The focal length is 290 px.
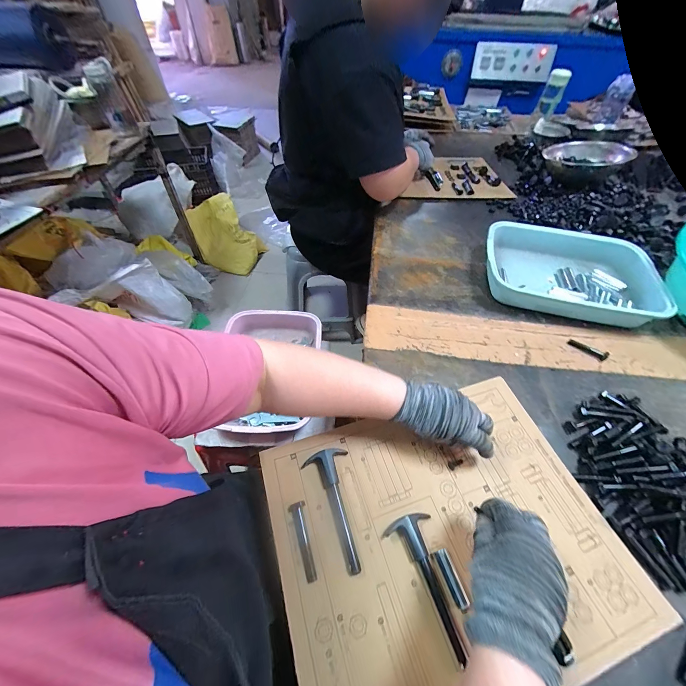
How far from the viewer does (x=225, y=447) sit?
2.039 ft

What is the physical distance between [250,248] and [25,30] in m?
1.273

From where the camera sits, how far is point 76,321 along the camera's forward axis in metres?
0.177

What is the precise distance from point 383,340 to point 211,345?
323mm

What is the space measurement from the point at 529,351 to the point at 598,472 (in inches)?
8.20

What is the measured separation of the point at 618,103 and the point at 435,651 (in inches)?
71.09

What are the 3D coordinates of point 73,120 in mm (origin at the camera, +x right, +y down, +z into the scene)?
(-1111, -916, 1202)

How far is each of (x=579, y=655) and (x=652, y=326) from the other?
580mm

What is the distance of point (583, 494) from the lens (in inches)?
14.53

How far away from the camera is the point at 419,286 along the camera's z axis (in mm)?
618

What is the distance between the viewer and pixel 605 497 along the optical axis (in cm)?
37.5

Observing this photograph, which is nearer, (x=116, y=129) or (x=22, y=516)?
(x=22, y=516)

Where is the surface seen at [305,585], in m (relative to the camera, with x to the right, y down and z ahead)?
(-0.039, 0.254, 0.305)

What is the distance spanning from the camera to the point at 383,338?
52.7cm

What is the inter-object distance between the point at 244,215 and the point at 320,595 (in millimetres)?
2457

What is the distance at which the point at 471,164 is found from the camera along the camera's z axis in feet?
3.373

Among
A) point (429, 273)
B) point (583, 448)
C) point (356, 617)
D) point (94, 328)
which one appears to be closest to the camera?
point (94, 328)

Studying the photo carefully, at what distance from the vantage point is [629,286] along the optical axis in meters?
0.620

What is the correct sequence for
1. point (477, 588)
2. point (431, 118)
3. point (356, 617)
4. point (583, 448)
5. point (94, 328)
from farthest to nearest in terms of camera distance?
point (431, 118) → point (583, 448) → point (356, 617) → point (477, 588) → point (94, 328)

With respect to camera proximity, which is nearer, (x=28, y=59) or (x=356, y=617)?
(x=356, y=617)

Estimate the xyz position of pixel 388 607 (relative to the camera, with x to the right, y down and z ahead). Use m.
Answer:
(0.047, 0.270, 0.299)

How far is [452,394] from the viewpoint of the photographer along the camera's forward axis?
35.8cm

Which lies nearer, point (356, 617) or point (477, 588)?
point (477, 588)
